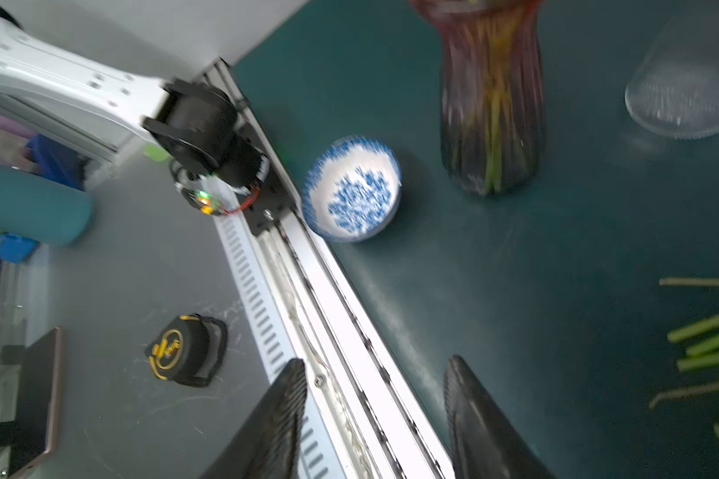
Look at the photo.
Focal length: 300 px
Are the gripper and the blue-and-white bowl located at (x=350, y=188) aligned to within 3 cm?
Nope
Are the gripper and the dark ribbed vase aligned to within 5 cm?
Nope
Depth estimate for the dark ribbed vase, please. Answer in centimetres.
24.3 cm, roughly.
What is the forward (approach-axis) distance from the jaw tips to the blue-and-white bowl, in centimetres?
Approx. 28.2 cm.
